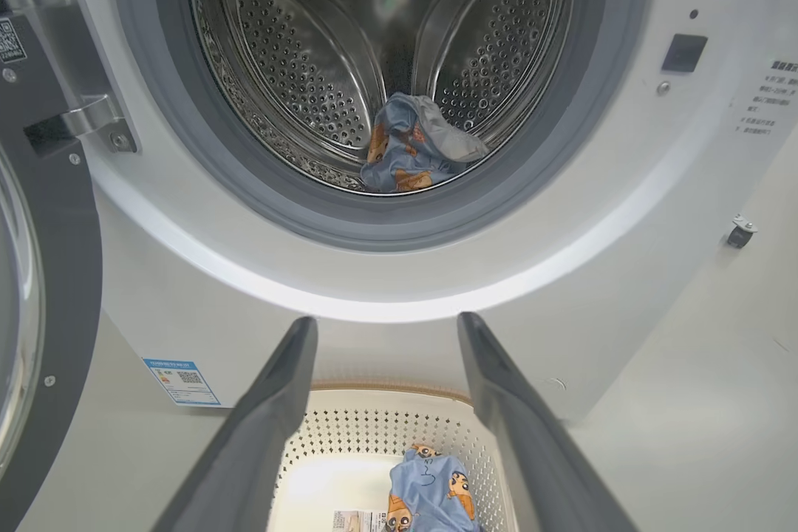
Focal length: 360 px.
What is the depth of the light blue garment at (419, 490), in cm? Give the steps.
Actual span ≈ 8.2 cm
Edge pixels: (391, 490), (467, 490)
Span in pixels = 467 - 391 = 76 px
Depth = focal length · actual span / span in pixels = 360 · 8.2 / 76 = 38.8 cm
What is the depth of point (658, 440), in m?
0.539
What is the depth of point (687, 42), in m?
0.218
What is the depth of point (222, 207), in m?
0.313
